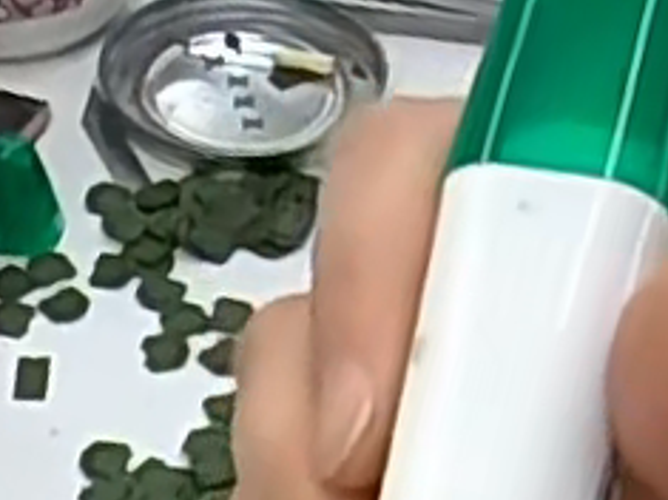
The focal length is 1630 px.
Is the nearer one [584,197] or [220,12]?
[584,197]

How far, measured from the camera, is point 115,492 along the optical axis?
35.5cm

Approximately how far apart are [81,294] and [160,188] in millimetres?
42

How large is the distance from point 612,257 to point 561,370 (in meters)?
0.013

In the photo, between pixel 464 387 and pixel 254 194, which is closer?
pixel 464 387

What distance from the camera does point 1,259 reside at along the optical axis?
1.337 ft

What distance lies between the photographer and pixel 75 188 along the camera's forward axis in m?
0.435

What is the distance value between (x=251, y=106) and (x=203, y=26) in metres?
0.037

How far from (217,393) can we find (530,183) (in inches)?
8.63

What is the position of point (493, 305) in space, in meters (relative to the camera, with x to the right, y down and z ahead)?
(0.016, 0.006, 0.167)

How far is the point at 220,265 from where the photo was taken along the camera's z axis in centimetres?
41.0

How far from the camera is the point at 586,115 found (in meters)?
0.180

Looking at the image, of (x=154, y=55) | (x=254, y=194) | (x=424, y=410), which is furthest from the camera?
(x=154, y=55)

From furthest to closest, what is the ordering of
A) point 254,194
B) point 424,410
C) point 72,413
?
1. point 254,194
2. point 72,413
3. point 424,410

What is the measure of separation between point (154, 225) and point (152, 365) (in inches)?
1.85

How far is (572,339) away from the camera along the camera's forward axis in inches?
6.55

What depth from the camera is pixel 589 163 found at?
18.0 cm

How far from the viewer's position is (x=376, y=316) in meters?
0.176

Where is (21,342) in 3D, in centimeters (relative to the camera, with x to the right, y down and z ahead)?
(-7.5, 2.2, 38.9)

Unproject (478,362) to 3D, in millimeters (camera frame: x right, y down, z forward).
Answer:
(15, 11, 166)

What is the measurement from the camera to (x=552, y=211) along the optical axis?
6.62 inches

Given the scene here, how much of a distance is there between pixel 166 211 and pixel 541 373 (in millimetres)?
265
